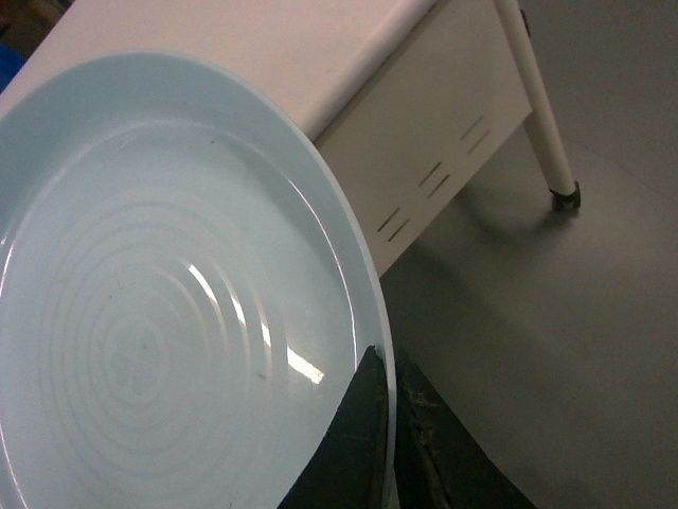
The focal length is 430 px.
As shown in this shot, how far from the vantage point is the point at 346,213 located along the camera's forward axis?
3.59 inches

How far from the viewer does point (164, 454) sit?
0.126 m

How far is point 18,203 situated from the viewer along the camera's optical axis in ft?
0.501

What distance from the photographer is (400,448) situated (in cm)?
8.1

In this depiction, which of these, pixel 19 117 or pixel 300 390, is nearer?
pixel 300 390

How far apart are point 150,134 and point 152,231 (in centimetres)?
3.2

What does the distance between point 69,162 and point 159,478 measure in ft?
0.363

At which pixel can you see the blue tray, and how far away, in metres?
(160, 319), 0.130 metres

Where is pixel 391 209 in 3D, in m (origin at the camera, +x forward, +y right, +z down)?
(0.627, 0.067, -0.082)

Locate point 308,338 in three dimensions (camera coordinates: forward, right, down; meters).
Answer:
(0.108, -0.009, 0.019)

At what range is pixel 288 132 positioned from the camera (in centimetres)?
9.8

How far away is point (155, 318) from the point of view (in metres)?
0.130

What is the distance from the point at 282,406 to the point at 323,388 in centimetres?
1.3

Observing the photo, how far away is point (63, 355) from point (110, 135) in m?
0.077

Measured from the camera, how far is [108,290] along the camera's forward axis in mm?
139

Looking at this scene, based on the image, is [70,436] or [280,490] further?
[70,436]

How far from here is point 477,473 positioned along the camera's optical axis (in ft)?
0.211

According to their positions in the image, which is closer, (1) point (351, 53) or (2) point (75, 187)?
(2) point (75, 187)
